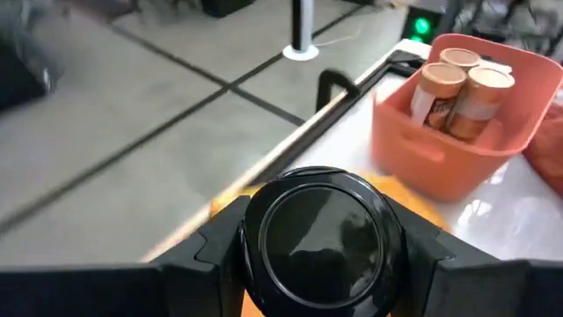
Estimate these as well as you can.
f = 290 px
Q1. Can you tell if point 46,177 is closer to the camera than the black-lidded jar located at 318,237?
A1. No

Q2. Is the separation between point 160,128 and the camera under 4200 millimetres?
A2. Yes

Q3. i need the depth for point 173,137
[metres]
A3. Roughly 1.770 metres.

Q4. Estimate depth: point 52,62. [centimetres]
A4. It's roughly 225.9 centimetres from the lens.

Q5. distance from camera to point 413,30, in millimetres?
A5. About 1897 millimetres.

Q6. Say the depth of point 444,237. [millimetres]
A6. It's about 72 millimetres away.

